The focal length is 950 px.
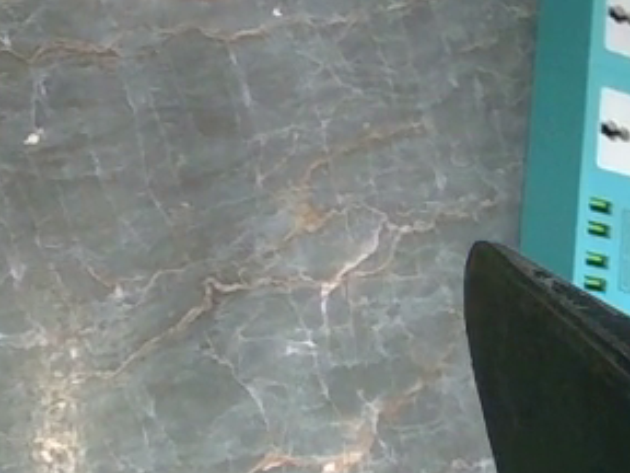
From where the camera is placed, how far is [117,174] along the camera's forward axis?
0.32 m

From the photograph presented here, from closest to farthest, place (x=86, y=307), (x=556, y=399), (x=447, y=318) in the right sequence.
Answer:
(x=556, y=399) → (x=86, y=307) → (x=447, y=318)

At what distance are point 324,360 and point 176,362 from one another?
2.36 inches

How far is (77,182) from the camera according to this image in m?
0.31

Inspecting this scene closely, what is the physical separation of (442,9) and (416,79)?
0.03 m

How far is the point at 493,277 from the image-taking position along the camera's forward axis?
140mm

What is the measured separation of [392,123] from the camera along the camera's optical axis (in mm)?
376

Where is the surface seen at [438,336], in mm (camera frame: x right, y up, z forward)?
(47, -38, 386)

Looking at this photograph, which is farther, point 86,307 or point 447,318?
point 447,318

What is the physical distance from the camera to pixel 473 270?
151 mm

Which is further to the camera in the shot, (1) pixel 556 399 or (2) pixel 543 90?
(2) pixel 543 90

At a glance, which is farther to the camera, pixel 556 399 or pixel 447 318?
pixel 447 318

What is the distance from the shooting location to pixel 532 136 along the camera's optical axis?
0.41 metres

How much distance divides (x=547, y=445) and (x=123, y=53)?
233mm

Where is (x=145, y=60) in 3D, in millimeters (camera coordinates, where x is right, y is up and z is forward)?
(-59, 61, 320)

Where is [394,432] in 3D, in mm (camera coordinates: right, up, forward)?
(29, -74, 374)

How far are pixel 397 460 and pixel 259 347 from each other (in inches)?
2.93

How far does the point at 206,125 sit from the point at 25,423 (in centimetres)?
11.8

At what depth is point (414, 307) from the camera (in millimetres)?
380

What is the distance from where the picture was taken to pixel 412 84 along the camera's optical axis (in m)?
0.38

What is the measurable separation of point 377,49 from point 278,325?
11.5 cm

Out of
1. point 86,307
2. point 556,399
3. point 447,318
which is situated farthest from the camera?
point 447,318

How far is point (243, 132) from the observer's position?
34.1cm
